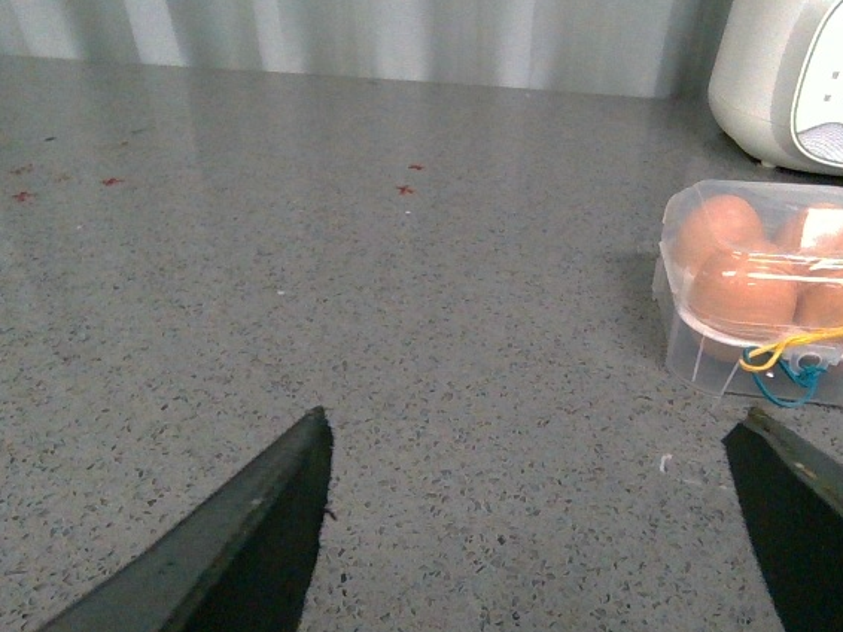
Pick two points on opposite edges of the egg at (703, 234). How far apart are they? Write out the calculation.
Actual span ≈ 4.2 cm
Edge pixels: (674, 249), (754, 209)
Span in pixels = sqrt((754 - 674)^2 + (249 - 209)^2) = 89 px
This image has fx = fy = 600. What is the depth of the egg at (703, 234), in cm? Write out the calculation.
Depth = focal length * actual span / span in pixels = 600 * 4.2 / 89 = 28.3 cm
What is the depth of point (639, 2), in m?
0.677
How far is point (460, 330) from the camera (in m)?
0.293
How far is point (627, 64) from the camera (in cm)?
71.3
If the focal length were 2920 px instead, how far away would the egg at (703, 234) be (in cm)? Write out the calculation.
Depth = focal length * actual span / span in pixels = 2920 * 4.2 / 89 = 137.8 cm
